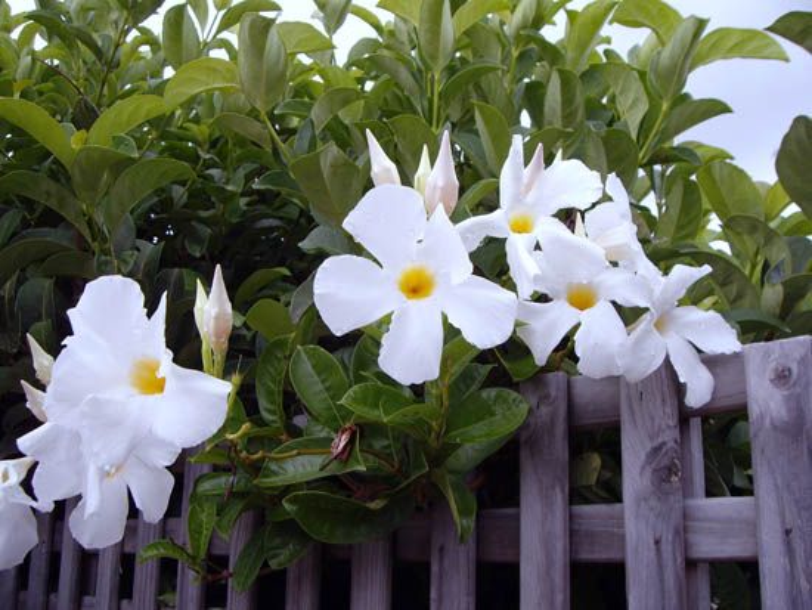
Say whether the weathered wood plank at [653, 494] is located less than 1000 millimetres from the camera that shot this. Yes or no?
yes

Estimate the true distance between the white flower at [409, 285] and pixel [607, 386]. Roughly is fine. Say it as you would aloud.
one hundred fifty-six millimetres

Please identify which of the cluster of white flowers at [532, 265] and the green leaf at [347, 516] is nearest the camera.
the cluster of white flowers

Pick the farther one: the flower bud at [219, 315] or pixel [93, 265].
pixel [93, 265]

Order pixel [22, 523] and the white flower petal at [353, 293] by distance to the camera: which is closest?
the white flower petal at [353, 293]

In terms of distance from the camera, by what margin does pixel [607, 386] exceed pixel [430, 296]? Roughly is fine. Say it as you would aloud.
one hundred thirteen millimetres

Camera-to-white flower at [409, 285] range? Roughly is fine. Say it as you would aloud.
five hundred seventy-eight millimetres

